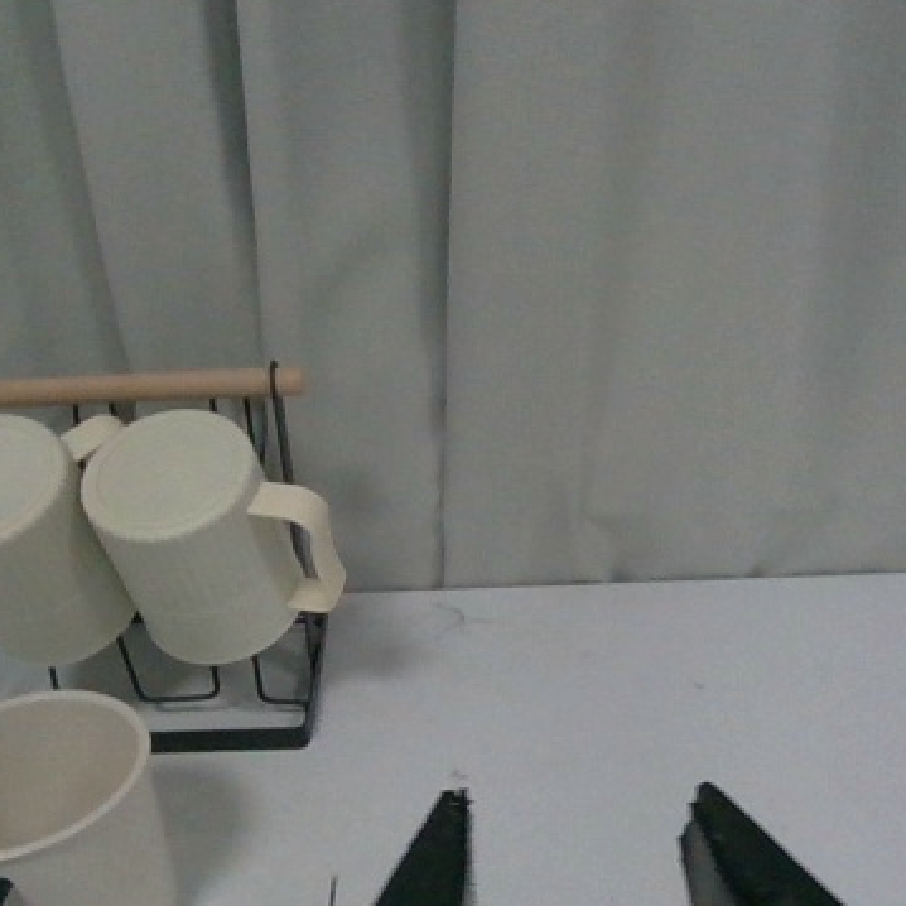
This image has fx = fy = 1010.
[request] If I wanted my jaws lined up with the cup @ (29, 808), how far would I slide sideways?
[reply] To be in line with the cup @ (29, 808), the fingertips should slide 18.8 centimeters to the left.
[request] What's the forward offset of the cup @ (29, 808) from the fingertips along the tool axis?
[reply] In the gripper's forward direction, the gap from the tips to the cup @ (29, 808) measures 24.2 centimeters.
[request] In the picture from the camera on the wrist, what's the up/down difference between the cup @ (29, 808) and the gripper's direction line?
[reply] In the tool frame, the cup @ (29, 808)'s up/down displacement from the approach line is 22.5 centimeters down.
